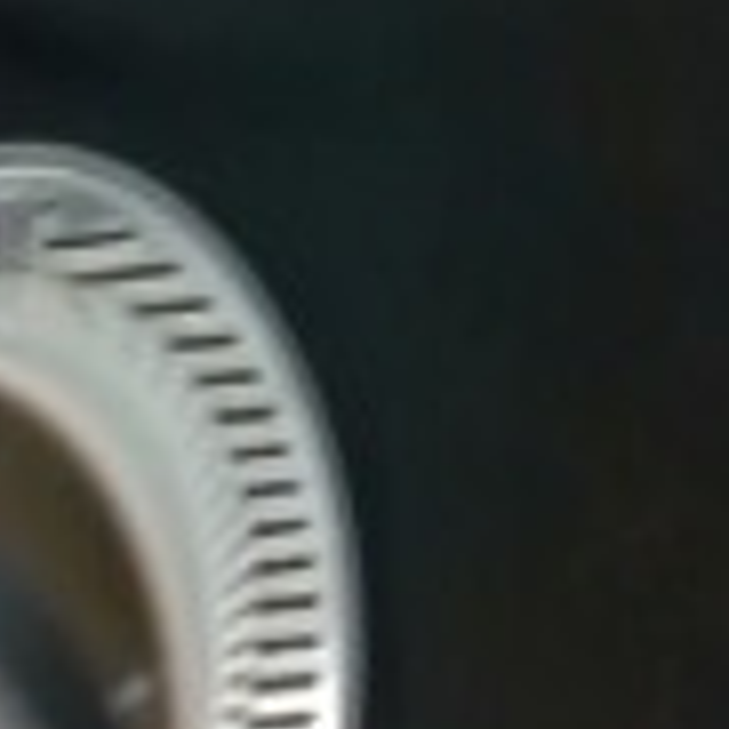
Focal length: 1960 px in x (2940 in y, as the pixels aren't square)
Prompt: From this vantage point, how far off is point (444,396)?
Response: 45.8 centimetres

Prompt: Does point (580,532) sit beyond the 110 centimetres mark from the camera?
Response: no

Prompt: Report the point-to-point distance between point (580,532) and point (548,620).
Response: 1.6 centimetres

